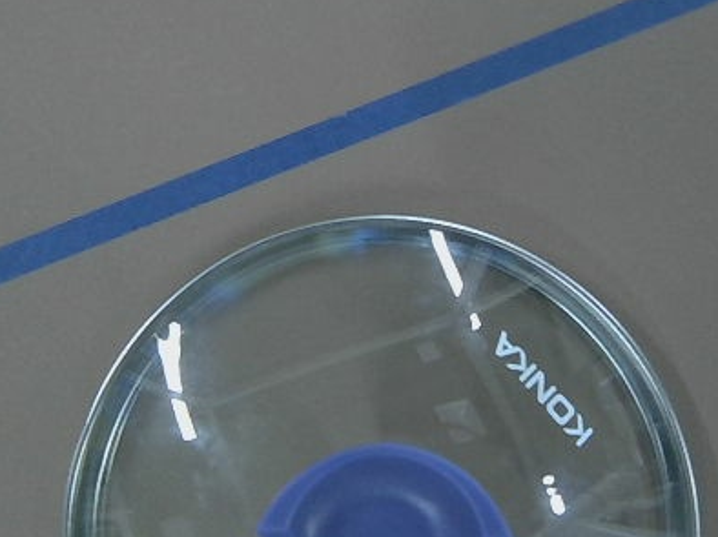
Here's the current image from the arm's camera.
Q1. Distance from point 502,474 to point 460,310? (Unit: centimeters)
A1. Roughly 4.8 cm.

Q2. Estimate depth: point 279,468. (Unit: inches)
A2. Roughly 9.7 in.

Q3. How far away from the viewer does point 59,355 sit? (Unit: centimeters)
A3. Roughly 25.1 cm.

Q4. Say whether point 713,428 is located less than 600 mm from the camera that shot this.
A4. Yes.

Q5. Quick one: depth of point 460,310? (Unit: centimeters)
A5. Roughly 24.6 cm.

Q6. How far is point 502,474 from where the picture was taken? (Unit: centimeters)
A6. Roughly 24.5 cm.

